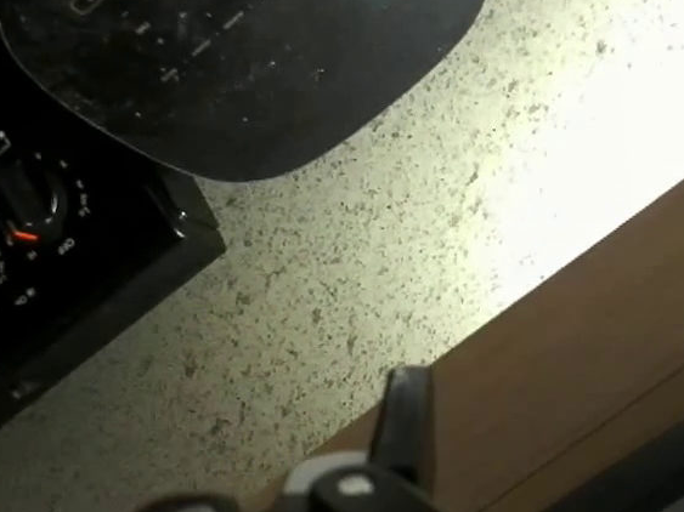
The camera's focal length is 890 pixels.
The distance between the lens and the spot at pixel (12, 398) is 663 millimetres.
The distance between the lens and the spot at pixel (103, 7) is 511 millimetres.
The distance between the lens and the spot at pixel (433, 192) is 656 millimetres.
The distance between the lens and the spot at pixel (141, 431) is 713 millimetres.
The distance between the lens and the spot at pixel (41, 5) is 497 millimetres.
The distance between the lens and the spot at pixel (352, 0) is 567 millimetres.
